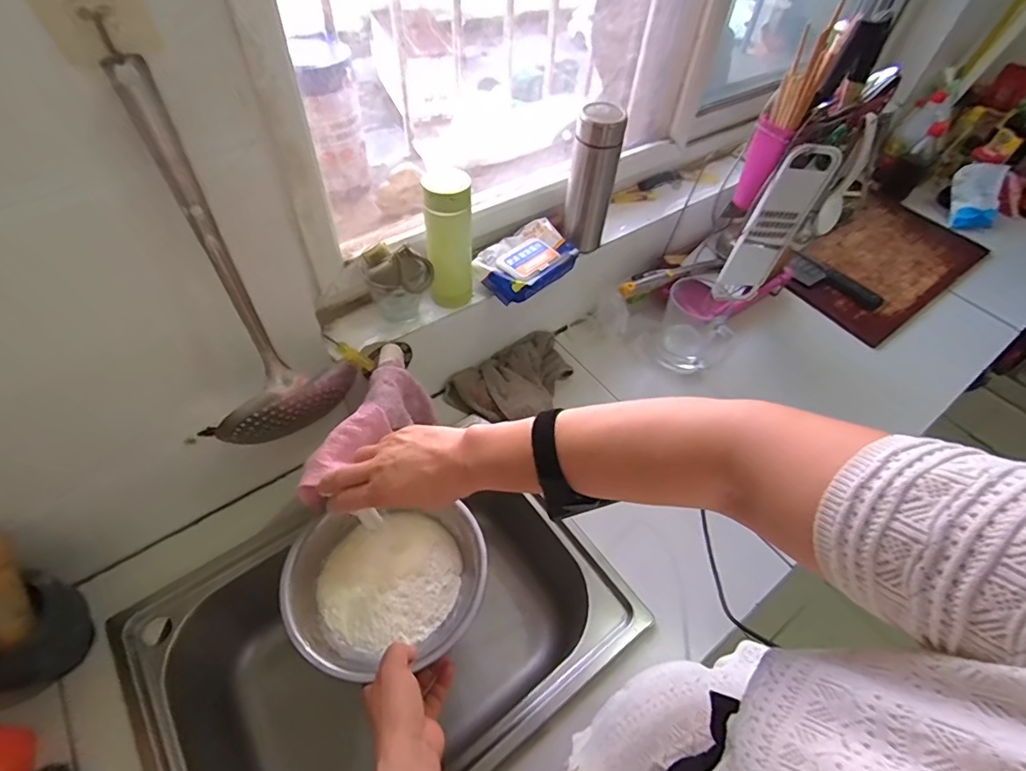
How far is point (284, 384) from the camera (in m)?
0.433
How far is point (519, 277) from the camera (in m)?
0.779
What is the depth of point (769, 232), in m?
0.821
